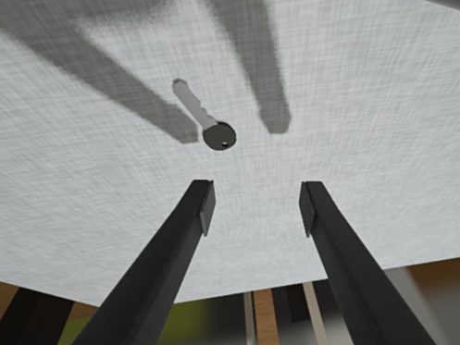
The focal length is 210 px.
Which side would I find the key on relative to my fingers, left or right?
left
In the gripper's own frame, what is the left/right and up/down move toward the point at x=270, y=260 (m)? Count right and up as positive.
[0.018, -0.208]
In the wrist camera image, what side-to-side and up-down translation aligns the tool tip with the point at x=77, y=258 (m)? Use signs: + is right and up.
[-0.195, -0.131]
